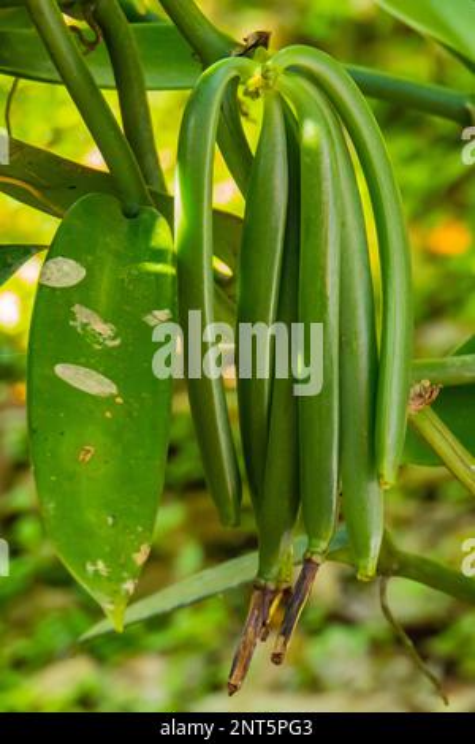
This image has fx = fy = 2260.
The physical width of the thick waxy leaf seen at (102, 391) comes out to 44 millimeters.
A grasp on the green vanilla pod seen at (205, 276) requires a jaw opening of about 10 millimeters.
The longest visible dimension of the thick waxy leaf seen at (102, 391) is 134 millimeters.
